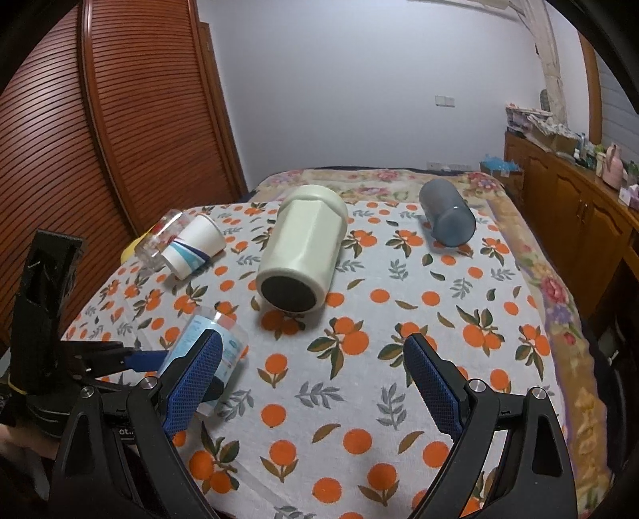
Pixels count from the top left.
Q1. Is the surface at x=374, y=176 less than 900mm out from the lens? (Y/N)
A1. N

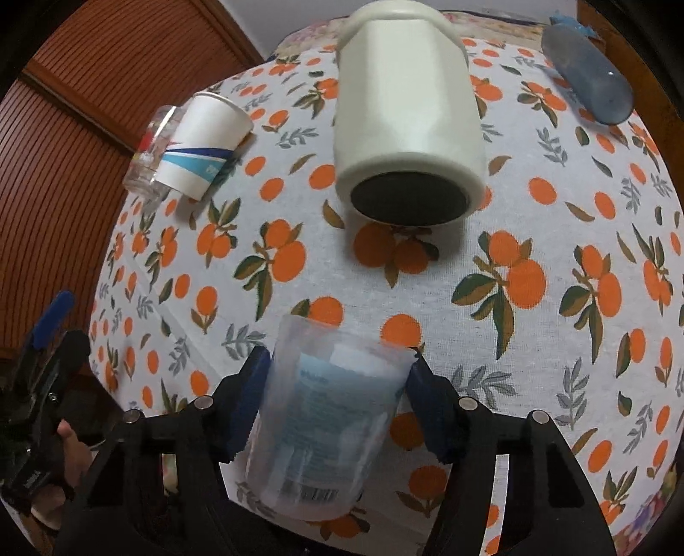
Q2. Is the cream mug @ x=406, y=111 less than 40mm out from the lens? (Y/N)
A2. N

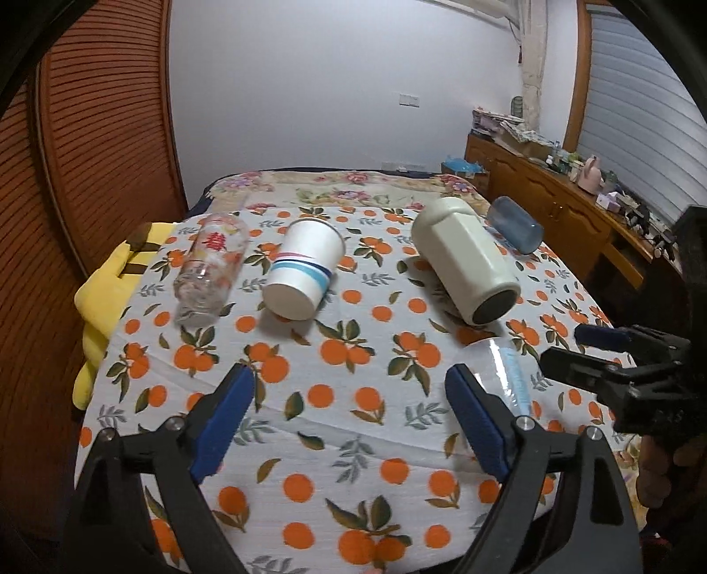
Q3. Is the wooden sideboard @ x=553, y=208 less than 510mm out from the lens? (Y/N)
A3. N

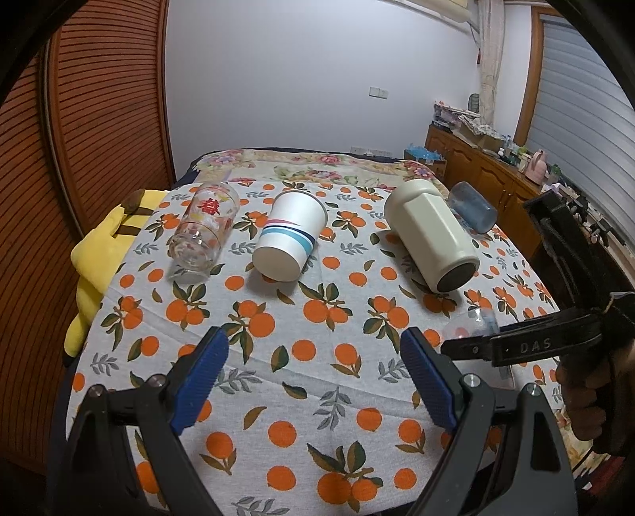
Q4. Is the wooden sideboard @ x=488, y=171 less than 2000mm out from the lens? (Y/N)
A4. Y

